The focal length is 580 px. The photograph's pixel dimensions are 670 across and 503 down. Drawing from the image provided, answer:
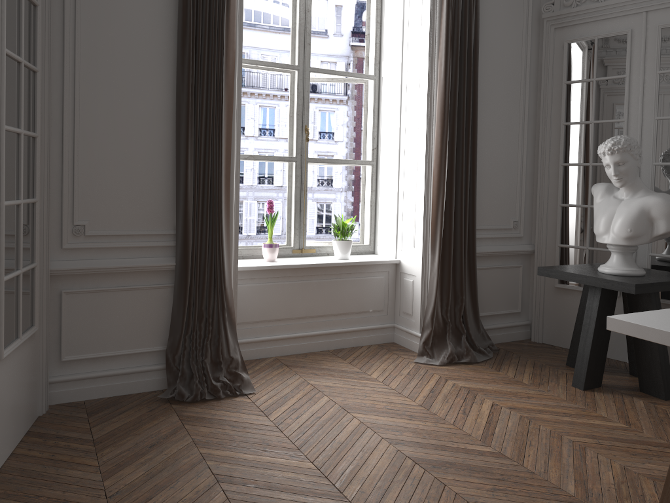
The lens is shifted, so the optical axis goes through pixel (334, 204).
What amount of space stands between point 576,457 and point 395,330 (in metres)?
2.09

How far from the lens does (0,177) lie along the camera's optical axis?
249cm

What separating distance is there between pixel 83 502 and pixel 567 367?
10.9 ft

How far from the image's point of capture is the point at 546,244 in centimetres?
485

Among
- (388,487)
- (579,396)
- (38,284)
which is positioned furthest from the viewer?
(579,396)

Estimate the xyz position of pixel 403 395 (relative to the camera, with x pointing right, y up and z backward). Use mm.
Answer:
(424, -1183, -3589)

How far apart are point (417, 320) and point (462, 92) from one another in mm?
1796

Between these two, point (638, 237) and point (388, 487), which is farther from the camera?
point (638, 237)

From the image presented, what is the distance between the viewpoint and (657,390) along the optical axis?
144 inches

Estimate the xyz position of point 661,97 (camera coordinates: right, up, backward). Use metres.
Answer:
(2.38, 0.78, -4.21)

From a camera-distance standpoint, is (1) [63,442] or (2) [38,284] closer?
(1) [63,442]

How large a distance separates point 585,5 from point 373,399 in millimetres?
3454

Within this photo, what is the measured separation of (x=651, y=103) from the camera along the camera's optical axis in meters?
4.26

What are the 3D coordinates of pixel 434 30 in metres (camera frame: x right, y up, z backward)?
(0.76, 1.33, -4.41)

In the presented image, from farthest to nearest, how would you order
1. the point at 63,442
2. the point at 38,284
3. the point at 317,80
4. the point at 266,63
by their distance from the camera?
1. the point at 317,80
2. the point at 266,63
3. the point at 38,284
4. the point at 63,442

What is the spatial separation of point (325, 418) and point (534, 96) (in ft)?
10.7

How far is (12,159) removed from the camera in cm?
265

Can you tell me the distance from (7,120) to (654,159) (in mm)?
4153

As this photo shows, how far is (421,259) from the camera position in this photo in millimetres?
4490

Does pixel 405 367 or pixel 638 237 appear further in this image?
pixel 405 367

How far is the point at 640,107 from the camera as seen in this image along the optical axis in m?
4.30

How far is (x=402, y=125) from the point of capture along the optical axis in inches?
186

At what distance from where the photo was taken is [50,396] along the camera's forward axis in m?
3.28
